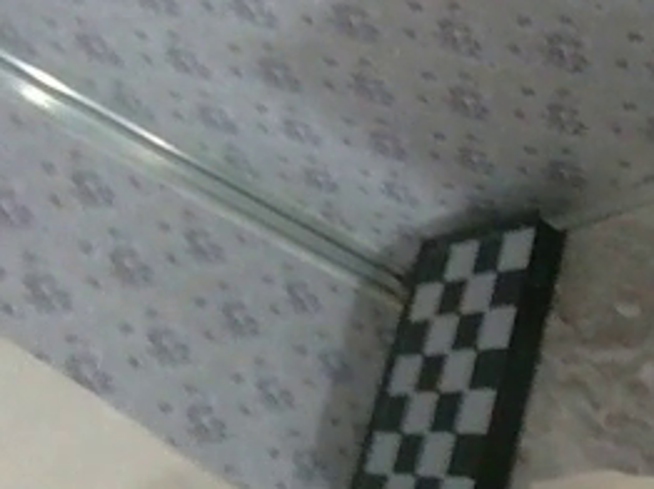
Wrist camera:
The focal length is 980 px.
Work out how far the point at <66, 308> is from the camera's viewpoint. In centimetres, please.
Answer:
I'd say 95.5cm.
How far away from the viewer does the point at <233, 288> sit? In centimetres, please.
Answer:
It's roughly 106.4cm from the lens.
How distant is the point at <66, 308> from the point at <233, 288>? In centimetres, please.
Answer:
Approximately 18.3cm.
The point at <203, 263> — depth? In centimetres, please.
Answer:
Its depth is about 105.2cm.
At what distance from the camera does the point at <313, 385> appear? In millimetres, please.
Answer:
Estimated at 1091mm.
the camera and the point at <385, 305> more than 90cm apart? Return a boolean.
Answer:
true
